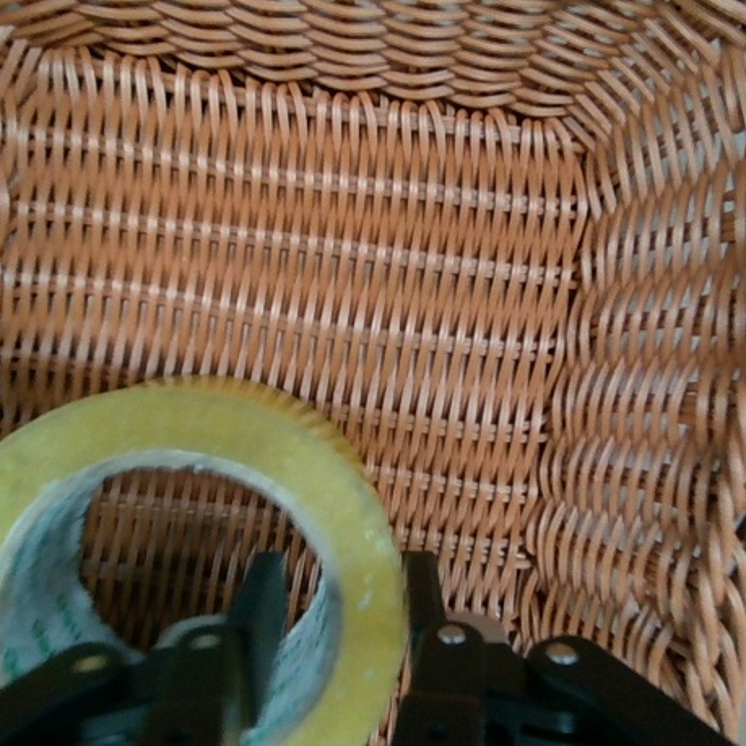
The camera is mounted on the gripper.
Question: I'm aiming for the tape @ 23,488: left or right from here?
Answer: Left.

